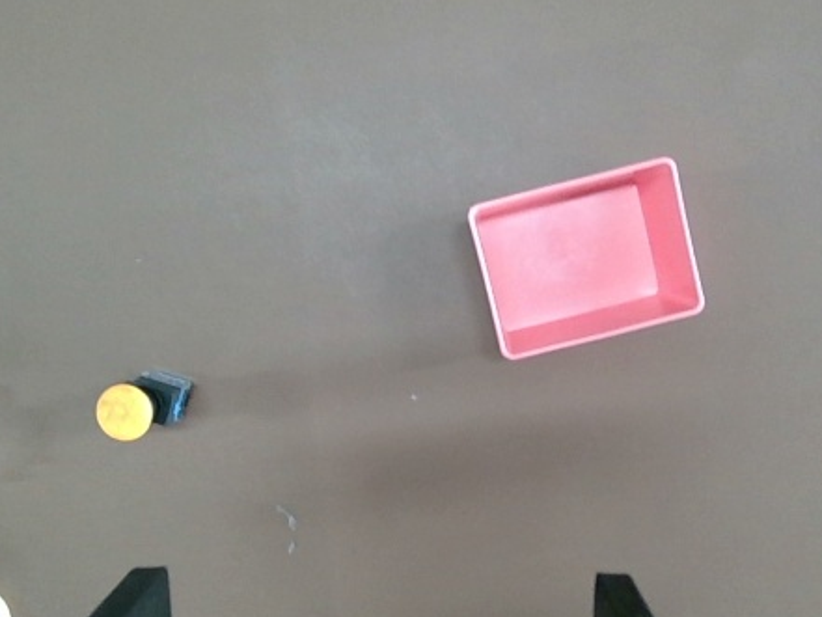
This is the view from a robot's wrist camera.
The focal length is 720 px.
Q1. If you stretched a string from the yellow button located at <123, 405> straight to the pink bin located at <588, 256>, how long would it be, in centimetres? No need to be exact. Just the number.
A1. 35

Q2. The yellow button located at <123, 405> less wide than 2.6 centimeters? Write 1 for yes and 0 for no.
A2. 0

